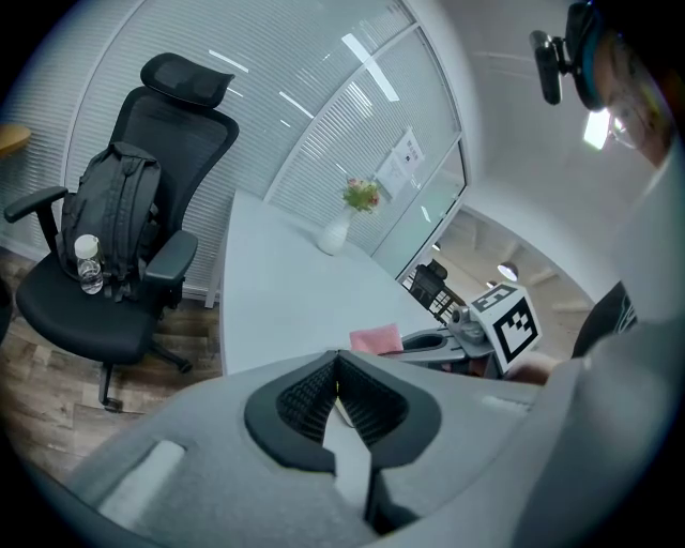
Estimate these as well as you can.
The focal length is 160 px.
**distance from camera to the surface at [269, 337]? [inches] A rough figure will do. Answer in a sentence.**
The distance from the camera to the surface at [269, 337] is 7 inches.

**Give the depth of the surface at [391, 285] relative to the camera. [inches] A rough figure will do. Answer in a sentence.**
The surface at [391, 285] appears at a camera distance of 34 inches.

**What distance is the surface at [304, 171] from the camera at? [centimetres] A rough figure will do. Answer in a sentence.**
The surface at [304, 171] sits 81 centimetres from the camera.

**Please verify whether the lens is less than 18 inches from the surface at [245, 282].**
yes

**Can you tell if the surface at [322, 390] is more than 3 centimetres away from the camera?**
yes

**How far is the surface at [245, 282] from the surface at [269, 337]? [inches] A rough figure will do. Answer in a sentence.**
The 3D distance between the surface at [245, 282] and the surface at [269, 337] comes to 4 inches.

